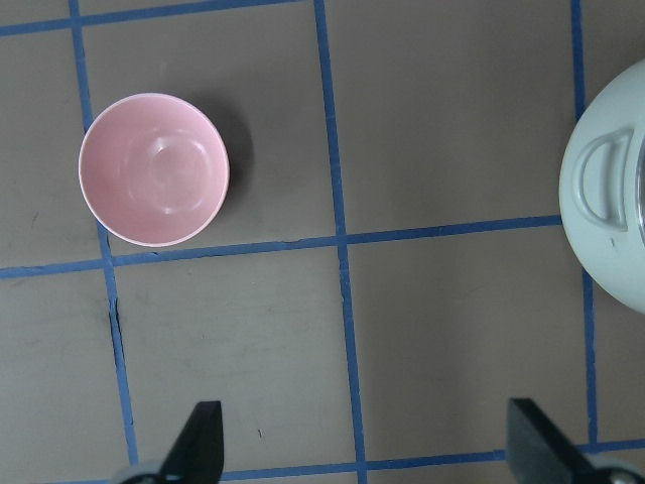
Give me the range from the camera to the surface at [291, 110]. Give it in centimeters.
45.9 centimeters, roughly.

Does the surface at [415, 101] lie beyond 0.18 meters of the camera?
Yes

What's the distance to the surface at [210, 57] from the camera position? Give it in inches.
Close to 18.0 inches.

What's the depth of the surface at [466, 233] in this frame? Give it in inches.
About 18.3 inches from the camera.

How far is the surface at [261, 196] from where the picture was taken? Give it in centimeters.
46.8 centimeters, roughly.

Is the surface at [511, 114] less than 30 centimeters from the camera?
No

